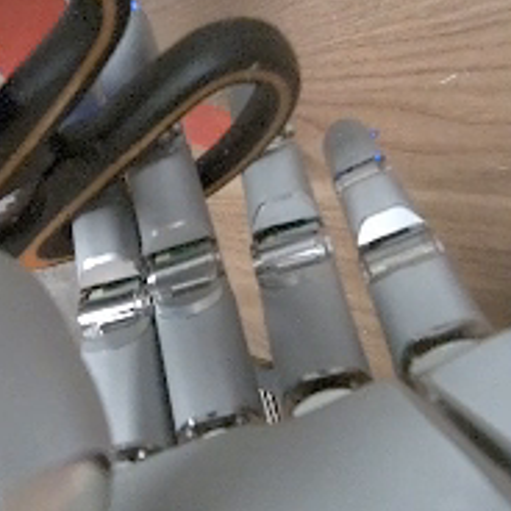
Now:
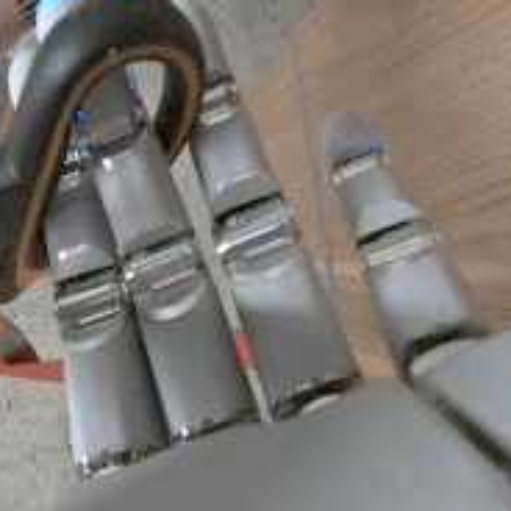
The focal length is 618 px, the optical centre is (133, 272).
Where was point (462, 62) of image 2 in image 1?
out of view
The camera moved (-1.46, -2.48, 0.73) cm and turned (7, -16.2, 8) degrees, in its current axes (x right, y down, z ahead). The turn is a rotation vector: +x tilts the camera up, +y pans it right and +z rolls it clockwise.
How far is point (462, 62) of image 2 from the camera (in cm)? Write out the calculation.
In image 1: out of view, so can't triangulate
Depth ≈ 35.1 cm
